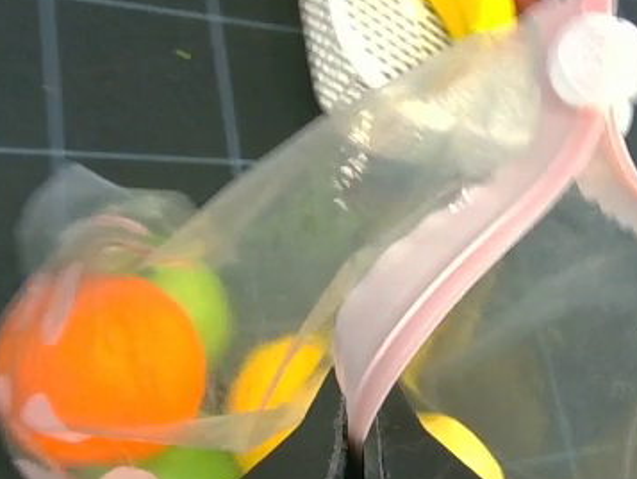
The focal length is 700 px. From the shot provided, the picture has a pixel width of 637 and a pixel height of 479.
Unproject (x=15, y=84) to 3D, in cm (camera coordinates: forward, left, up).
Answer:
(41.9, 17.0, 8.6)

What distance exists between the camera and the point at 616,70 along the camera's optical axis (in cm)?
11.6

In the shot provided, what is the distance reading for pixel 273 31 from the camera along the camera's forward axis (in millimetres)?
510

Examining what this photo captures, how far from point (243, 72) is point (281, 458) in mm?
416

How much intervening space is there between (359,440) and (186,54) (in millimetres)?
406

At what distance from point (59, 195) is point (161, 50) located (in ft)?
0.402

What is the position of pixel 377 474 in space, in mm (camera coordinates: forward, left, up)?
(91, -8, -31)

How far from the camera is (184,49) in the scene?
474 millimetres

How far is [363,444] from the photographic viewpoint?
0.105m

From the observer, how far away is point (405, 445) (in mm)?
99

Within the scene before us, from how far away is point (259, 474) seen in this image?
0.090m

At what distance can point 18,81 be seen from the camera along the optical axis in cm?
42.1

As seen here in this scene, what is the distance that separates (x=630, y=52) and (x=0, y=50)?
39.3cm

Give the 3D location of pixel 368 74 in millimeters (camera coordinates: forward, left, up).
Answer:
(413, -30, 94)

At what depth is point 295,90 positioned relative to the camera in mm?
497

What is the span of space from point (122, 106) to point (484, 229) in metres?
0.368

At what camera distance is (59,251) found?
1.262 ft

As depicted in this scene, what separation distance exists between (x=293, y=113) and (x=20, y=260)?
0.657 feet
